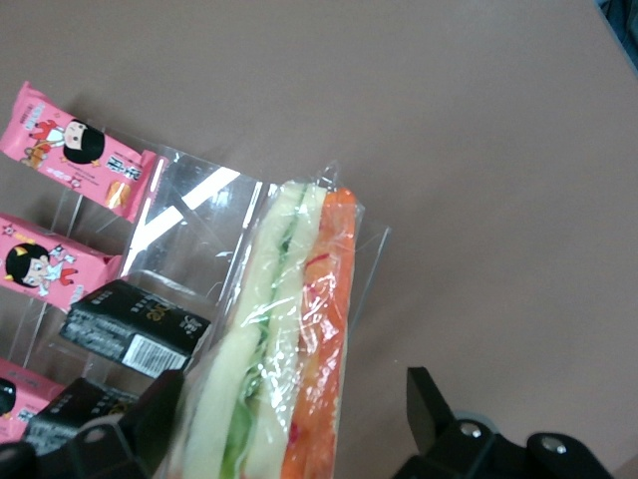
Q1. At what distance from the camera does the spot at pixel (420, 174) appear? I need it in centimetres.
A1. 37.6 cm

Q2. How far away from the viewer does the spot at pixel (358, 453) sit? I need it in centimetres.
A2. 39.5 cm

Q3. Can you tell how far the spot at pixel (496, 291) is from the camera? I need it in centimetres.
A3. 39.4 cm

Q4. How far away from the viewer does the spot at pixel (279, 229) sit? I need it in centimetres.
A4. 18.4 cm

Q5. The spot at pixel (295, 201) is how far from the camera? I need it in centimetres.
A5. 19.6 cm

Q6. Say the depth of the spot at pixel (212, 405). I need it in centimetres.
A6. 12.7 cm

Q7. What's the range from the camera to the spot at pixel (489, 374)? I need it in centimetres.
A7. 40.1 cm

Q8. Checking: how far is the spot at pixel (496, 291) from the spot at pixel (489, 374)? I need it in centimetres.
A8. 8.8 cm

